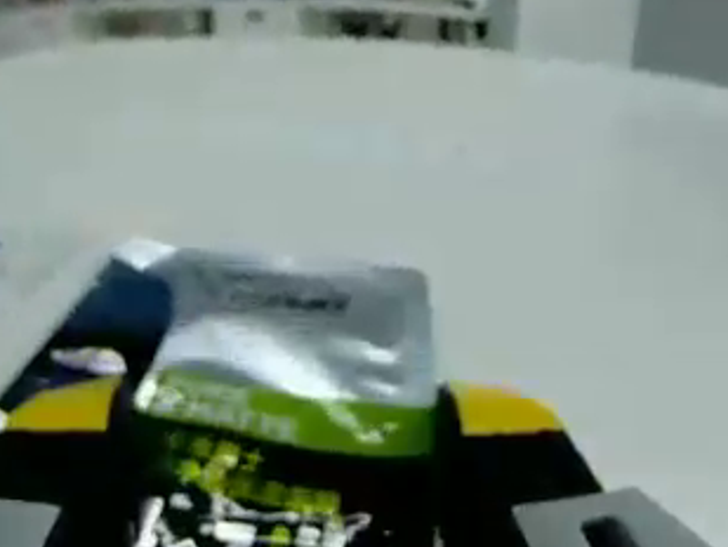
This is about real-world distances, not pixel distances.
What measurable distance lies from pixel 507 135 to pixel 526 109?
0.326 ft

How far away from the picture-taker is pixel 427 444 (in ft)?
0.406

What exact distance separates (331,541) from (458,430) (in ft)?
0.120

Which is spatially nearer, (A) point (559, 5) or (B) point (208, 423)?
(B) point (208, 423)

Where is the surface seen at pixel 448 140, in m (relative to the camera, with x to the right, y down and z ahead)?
(0.060, -0.090, 0.336)

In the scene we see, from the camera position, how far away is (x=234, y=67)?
0.534m

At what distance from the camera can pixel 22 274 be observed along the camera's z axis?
0.168 meters

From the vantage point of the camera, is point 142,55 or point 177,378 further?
point 142,55

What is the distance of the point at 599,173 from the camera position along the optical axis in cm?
30.1

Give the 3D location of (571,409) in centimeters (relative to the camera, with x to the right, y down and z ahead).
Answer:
(6.2, 4.3, 13.8)

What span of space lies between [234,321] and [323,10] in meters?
2.364

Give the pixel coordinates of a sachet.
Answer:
[276,491]

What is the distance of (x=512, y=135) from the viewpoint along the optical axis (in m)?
0.356

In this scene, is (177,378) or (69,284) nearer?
(177,378)

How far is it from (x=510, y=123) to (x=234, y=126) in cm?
21.9

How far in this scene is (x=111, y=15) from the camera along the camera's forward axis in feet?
6.844

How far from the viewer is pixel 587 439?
0.421 feet

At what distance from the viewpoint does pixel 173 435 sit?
114mm
